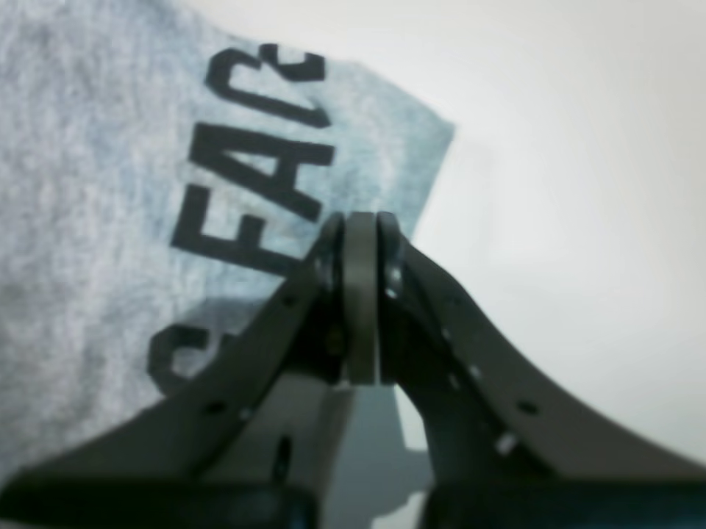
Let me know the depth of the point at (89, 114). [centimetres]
14.1 centimetres
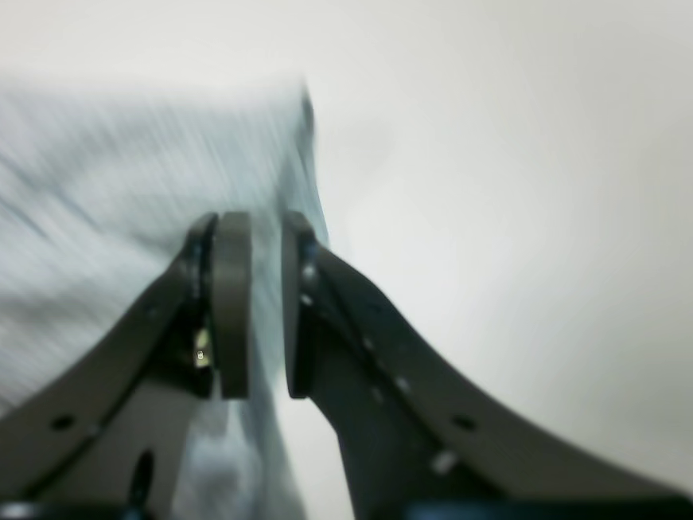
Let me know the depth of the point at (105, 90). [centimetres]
18.8 centimetres
